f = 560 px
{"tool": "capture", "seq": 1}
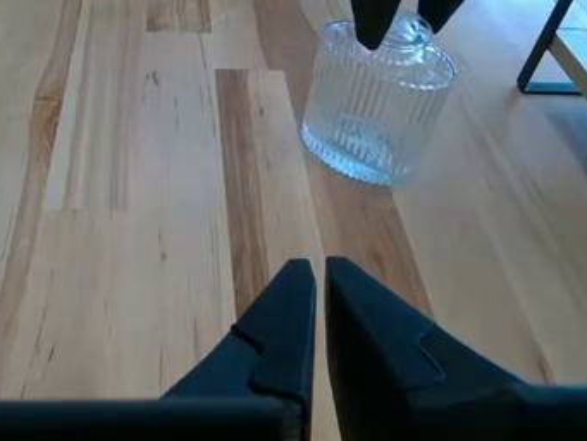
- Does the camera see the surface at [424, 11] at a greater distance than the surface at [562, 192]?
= Nope
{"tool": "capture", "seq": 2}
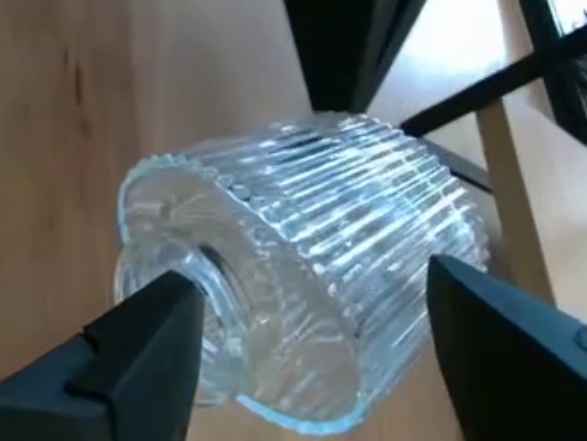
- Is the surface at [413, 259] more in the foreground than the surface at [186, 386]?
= Nope
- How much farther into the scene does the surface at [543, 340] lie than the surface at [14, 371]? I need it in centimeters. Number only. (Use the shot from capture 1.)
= 4.6
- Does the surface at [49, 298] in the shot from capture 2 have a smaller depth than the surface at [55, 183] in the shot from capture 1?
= Yep
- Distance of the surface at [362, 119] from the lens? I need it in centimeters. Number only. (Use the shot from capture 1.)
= 28.1
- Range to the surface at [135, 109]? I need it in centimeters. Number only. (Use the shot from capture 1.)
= 31.2
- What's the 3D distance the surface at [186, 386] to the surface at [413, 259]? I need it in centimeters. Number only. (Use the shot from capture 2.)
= 5.1
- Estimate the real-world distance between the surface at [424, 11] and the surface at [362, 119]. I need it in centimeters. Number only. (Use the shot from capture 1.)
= 5.9
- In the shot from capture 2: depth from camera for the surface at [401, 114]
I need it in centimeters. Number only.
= 24.6
